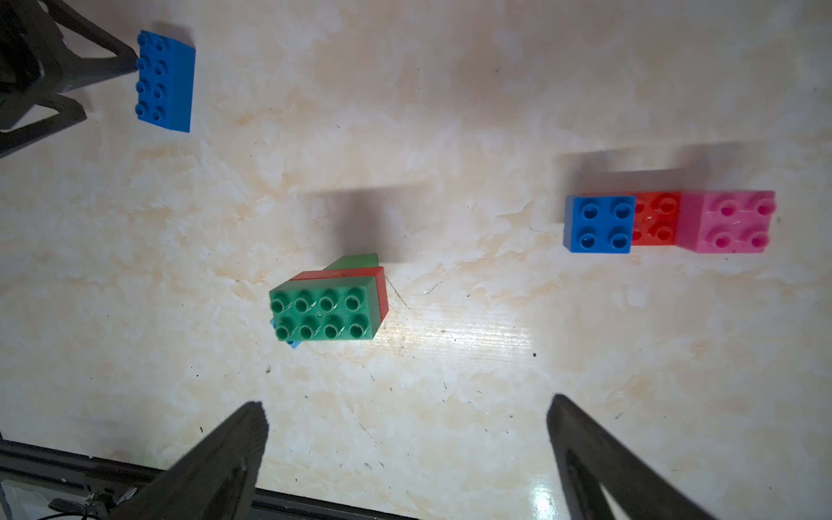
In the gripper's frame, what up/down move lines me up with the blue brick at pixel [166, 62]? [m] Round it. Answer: Go 0.11m up.
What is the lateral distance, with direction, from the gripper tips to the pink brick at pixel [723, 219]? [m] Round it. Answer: Should be 0.17m to the right.
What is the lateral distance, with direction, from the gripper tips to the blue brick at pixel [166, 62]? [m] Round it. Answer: Should be 0.19m to the left.
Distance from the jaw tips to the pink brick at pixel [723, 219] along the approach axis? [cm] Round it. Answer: Roughly 9cm.
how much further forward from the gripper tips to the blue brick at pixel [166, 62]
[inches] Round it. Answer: About 8in along the axis.
